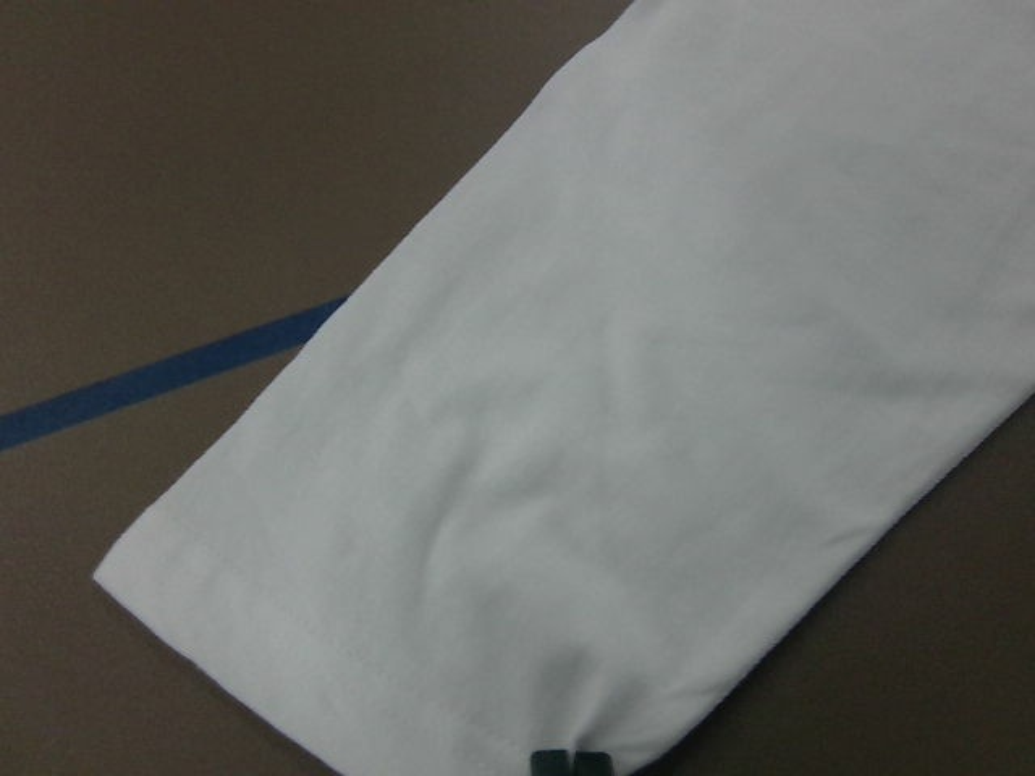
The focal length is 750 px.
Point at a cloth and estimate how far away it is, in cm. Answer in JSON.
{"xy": [717, 311], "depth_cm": 20.0}
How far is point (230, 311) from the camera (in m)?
0.205
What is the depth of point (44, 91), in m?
0.240
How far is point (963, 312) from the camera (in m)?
0.198
